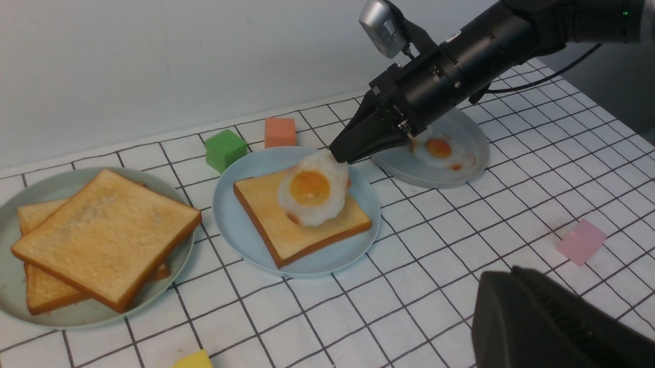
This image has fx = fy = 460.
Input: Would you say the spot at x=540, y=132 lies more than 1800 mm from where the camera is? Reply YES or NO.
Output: NO.
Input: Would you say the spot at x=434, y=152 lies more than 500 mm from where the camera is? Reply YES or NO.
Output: YES.
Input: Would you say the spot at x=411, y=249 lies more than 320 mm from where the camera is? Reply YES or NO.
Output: YES.
